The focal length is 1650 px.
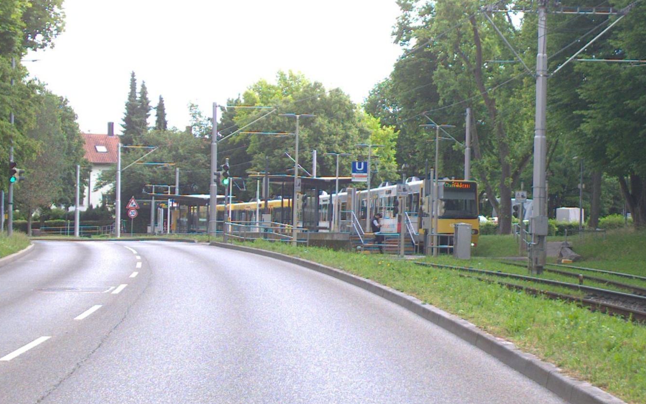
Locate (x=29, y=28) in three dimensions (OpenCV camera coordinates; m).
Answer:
(-6.53, -3.83, 36.77)

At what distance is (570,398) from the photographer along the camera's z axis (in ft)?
41.2

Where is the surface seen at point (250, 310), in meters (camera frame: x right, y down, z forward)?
(-1.01, 1.51, 23.10)

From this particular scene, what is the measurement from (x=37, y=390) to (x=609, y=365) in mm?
4641

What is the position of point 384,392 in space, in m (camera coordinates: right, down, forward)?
(0.49, 1.51, 13.08)

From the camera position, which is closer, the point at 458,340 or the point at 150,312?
the point at 458,340

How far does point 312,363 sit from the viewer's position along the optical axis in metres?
15.4

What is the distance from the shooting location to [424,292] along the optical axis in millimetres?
24853

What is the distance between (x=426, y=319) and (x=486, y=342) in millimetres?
3417

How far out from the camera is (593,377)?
1284cm

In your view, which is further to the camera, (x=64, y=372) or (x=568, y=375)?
(x=64, y=372)

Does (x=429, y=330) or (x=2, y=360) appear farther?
(x=429, y=330)

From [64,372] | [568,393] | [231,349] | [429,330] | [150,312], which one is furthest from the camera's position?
[150,312]

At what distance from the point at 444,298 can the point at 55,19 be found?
63.7ft

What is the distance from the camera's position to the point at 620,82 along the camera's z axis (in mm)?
57417

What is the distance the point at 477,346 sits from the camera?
56.2 ft

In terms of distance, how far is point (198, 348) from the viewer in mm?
17073

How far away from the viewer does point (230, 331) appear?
63.3 ft

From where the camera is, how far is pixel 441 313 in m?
21.3

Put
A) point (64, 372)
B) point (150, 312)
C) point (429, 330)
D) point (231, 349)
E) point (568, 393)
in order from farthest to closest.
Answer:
point (150, 312) > point (429, 330) > point (231, 349) > point (64, 372) > point (568, 393)

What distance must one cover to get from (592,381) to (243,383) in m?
3.03

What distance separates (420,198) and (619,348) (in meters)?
48.0

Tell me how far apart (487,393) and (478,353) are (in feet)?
11.0
